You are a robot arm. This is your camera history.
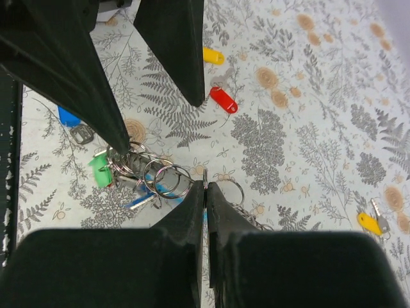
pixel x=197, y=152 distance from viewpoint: 32.5 centimeters
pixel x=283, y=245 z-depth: 3.3 centimeters
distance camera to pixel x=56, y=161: 27.0 centimeters
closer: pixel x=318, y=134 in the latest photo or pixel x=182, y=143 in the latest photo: pixel x=182, y=143 in the latest photo
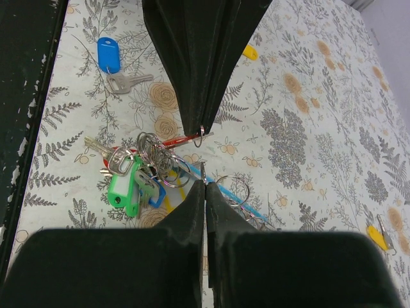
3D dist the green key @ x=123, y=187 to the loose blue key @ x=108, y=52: 15.4 centimeters
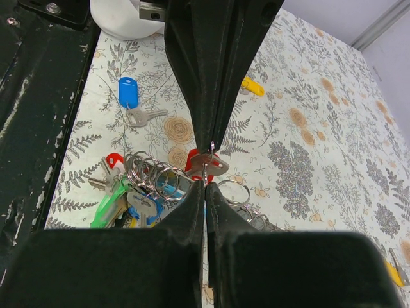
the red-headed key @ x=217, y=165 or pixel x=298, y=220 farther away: pixel x=298, y=220
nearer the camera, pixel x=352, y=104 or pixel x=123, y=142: pixel x=123, y=142
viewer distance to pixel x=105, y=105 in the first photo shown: 12.2 centimeters
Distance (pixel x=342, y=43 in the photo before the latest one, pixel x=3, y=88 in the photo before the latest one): 64.6 centimeters
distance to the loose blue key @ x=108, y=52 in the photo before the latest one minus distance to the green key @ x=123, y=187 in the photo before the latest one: 6.2 centimeters
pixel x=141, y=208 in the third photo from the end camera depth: 28.2 centimeters
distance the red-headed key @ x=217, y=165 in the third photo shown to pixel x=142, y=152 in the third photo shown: 13.8 centimeters
